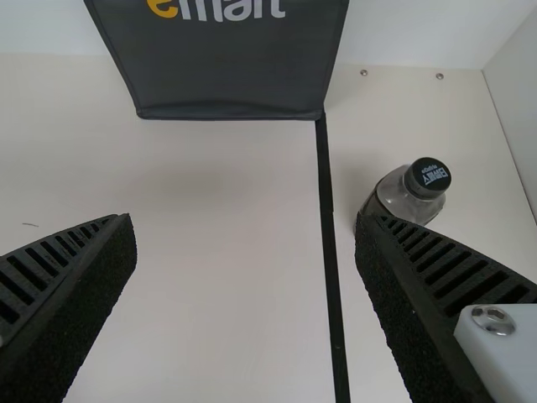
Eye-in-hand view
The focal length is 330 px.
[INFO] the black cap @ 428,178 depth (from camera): 12.2 in
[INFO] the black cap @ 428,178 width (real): 1.5 in
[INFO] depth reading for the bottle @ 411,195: 12.5 in
